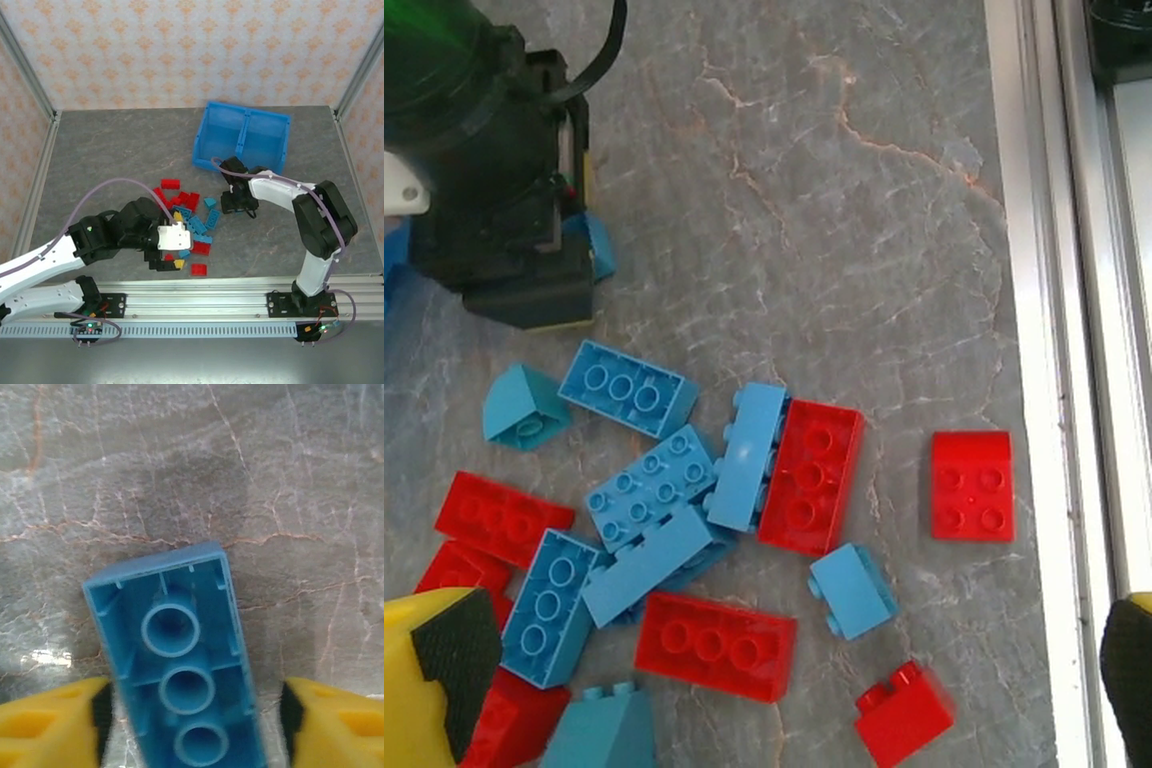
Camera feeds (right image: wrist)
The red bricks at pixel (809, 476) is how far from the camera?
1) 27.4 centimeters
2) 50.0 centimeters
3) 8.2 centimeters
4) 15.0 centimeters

1)

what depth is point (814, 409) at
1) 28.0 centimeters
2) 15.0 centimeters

1)

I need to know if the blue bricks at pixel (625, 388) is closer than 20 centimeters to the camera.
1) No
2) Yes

1)

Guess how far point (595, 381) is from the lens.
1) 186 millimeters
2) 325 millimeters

2)

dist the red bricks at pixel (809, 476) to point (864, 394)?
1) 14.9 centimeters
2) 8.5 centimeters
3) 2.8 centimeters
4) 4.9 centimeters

4)

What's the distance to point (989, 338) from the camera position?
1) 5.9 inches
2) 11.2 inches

2)

